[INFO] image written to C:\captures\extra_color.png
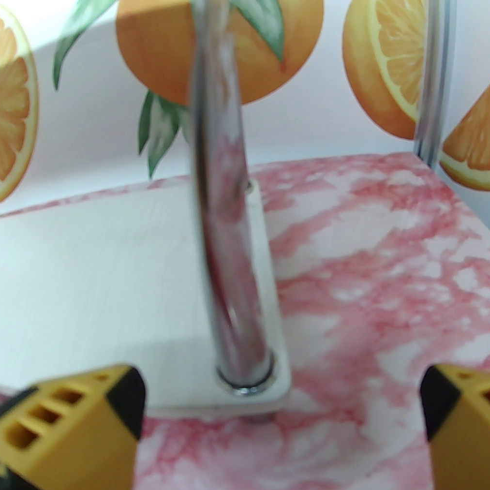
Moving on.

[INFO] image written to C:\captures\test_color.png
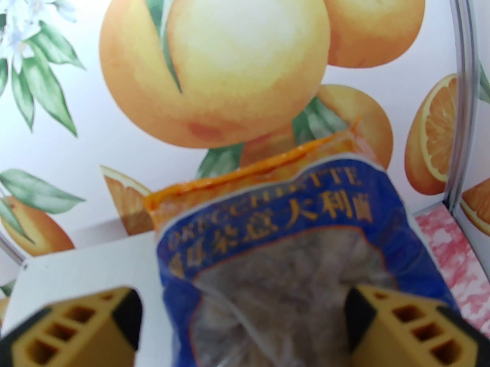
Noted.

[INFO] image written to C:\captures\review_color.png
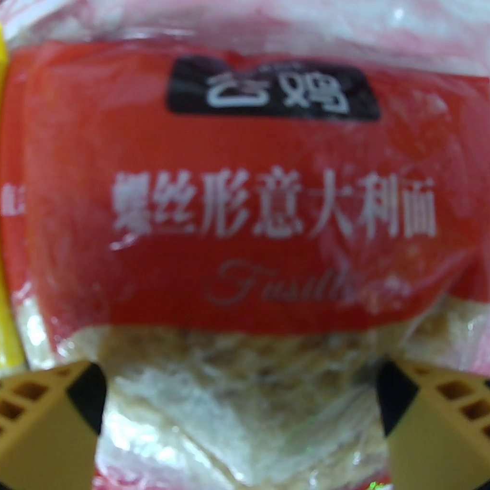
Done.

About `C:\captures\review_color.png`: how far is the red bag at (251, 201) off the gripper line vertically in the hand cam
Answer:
Up by 5.9 cm
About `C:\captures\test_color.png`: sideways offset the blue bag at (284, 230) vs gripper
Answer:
Right by 1.7 cm
